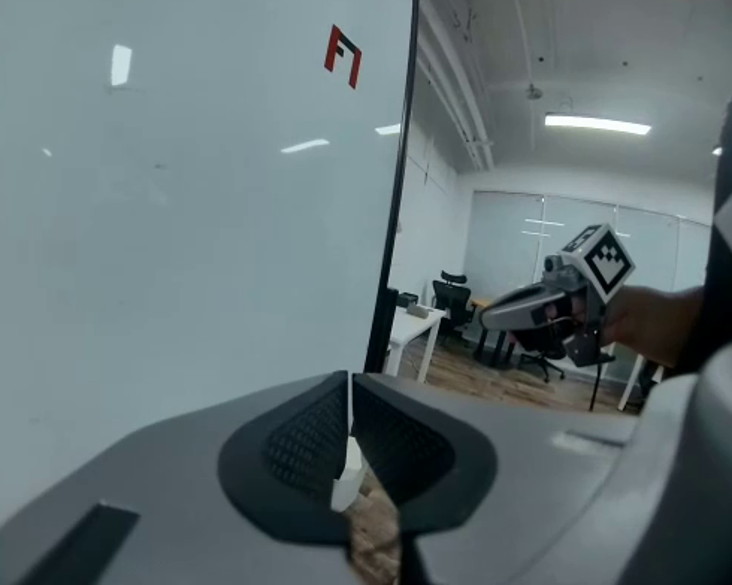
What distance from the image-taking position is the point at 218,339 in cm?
14.0

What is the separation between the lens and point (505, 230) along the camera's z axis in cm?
294.6

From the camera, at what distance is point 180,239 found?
0.334 feet

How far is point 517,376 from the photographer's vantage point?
2.477m

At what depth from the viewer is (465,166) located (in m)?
3.065

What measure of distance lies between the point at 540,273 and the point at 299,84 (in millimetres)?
3649

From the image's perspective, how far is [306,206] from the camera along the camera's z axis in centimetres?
17.4

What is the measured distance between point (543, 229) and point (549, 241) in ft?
0.612

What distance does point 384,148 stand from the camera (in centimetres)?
24.4

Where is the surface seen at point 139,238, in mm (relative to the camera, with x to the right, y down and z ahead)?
(-119, -25, 83)

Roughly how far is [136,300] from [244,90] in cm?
14.8

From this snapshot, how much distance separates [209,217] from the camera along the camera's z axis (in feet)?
0.371

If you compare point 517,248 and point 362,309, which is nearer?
point 362,309

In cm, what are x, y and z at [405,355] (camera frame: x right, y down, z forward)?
(45.2, 72.4, 256.2)

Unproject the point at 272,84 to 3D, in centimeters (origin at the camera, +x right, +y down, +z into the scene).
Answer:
(-6.4, -14.8, 11.2)

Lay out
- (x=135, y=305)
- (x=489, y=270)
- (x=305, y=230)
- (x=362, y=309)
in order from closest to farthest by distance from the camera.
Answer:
(x=135, y=305), (x=305, y=230), (x=362, y=309), (x=489, y=270)

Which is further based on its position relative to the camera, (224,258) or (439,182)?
(439,182)

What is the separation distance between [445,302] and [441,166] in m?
1.783

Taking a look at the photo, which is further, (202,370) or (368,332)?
(368,332)

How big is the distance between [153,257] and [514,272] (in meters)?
3.614

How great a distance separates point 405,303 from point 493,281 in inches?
75.89

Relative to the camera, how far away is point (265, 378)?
18.4 cm

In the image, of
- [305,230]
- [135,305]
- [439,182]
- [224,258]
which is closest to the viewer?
[135,305]
